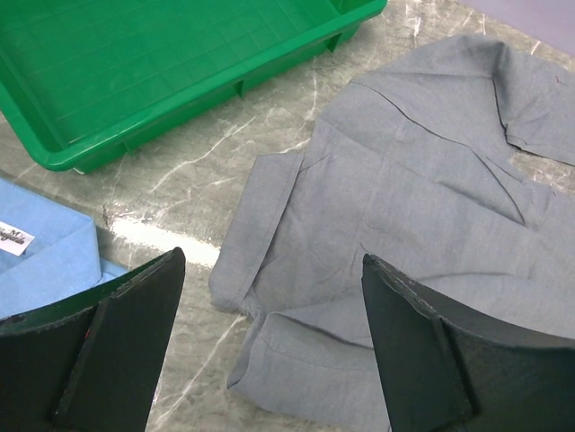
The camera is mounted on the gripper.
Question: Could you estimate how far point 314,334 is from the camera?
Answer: 320 mm

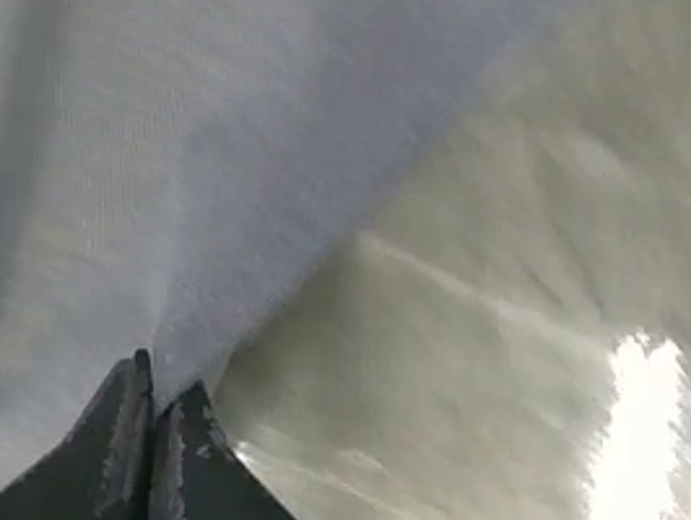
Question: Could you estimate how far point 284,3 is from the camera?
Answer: 218 mm

